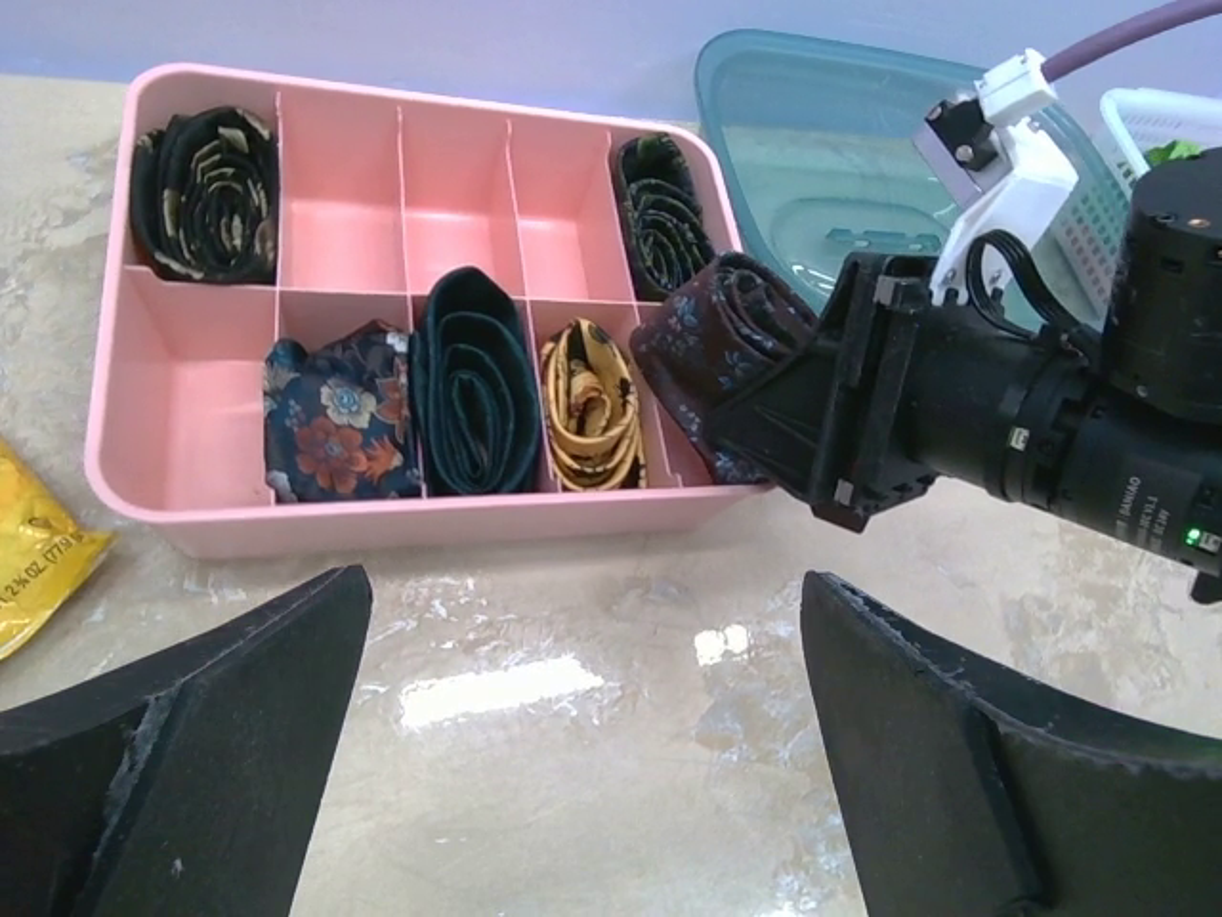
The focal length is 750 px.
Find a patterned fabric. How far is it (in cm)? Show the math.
Position in the image: (736, 319)
Edges: (676, 421), (810, 311)
Span in the image = sqrt((810 - 676)^2 + (421 - 311)^2) = 173 px
True span: about 8.2 cm
Distance = focal length * true span / span in the image = 750 * 8.2 / 173 = 35.5 cm
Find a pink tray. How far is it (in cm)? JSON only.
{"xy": [405, 186], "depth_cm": 44.6}
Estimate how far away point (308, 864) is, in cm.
31.5
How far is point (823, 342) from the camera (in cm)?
29.7
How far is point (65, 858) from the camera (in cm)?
6.7
